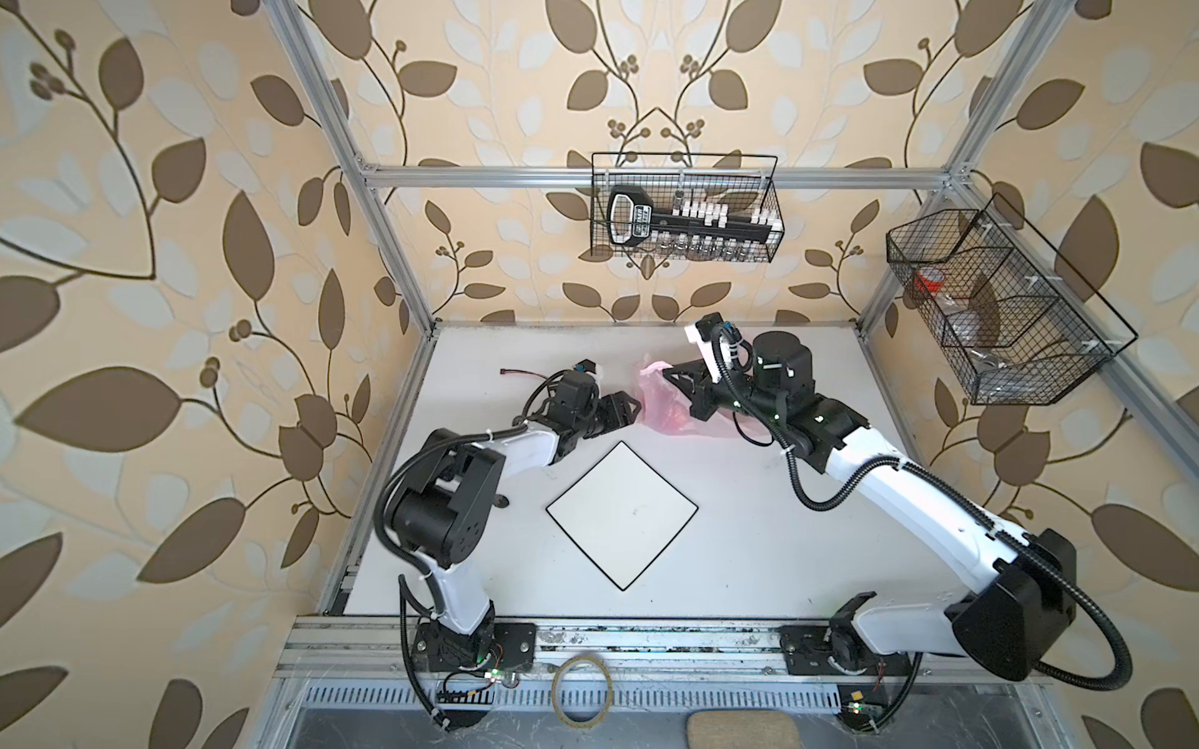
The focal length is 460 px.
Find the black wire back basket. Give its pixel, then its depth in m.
(652, 208), 0.840 m
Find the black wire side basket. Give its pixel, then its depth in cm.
(1016, 324), 74.3 cm
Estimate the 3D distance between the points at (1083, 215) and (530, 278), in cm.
103.0
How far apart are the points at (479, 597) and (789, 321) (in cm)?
100.8
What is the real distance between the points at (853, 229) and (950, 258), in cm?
21.1
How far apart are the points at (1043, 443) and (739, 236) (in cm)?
60.4
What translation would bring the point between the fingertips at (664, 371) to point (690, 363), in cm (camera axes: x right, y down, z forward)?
3.5, -1.1, -3.7
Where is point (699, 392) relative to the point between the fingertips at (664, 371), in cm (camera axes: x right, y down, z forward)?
3.8, 3.0, -9.6
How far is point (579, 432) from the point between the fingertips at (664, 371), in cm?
17.3
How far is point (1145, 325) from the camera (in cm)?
60.0
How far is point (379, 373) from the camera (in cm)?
102.8
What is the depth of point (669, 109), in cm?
85.9
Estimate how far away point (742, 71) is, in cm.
79.9
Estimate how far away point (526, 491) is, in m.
0.92
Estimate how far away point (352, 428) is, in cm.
95.2
